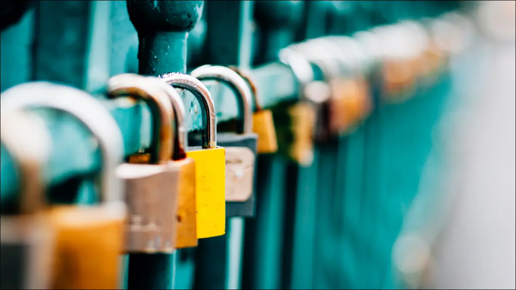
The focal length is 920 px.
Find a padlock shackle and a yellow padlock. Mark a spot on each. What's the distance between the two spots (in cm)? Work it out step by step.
Padlock shackle: pixel (155, 105), depth ≈ 37.0 cm
Yellow padlock: pixel (205, 160), depth ≈ 44.0 cm
Offset in the image plane ≈ 2.8 cm
Depth offset = 44.0 - 37.0 = 7.0 cm
Total distance = √(offset in the image plane² + depth offset²) = √(2.8² + 7.0²) = 7.5 cm
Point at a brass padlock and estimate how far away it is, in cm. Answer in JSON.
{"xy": [150, 176], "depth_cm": 35.4}
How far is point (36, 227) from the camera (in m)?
0.295
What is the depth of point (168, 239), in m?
0.364
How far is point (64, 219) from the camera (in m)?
0.301
